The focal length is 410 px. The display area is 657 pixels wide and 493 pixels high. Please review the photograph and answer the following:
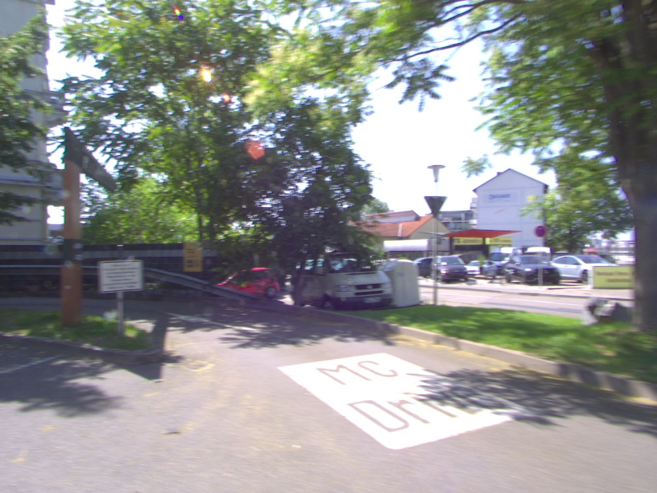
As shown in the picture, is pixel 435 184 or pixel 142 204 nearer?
pixel 435 184

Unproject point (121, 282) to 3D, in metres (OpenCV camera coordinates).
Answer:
(-3.17, 0.52, 6.13)

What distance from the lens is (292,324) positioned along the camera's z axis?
8093mm

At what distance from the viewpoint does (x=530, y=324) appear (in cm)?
737

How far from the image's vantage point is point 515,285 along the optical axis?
23.6 metres

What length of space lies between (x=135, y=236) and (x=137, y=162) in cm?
401

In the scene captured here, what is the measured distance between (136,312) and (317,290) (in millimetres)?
5076

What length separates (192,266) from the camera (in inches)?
487

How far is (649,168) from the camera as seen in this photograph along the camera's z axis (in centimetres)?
559

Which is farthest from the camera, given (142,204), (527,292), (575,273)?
(575,273)

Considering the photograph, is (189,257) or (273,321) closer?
(273,321)

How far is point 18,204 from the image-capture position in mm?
8467

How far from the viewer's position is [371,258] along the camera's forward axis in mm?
11748

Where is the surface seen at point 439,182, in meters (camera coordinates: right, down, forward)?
(3.65, -2.02, 13.60)

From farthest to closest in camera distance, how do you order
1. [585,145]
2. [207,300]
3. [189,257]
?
[189,257] > [207,300] > [585,145]

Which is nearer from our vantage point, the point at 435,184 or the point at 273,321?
the point at 273,321

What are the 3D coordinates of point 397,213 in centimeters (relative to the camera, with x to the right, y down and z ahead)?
(1127, -520, 6704)

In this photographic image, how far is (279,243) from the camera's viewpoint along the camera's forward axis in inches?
389

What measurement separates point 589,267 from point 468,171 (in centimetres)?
1688

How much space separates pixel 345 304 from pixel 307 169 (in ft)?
13.5

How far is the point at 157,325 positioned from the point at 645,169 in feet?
27.4

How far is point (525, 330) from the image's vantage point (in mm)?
6746

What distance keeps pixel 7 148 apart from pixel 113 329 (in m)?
5.98
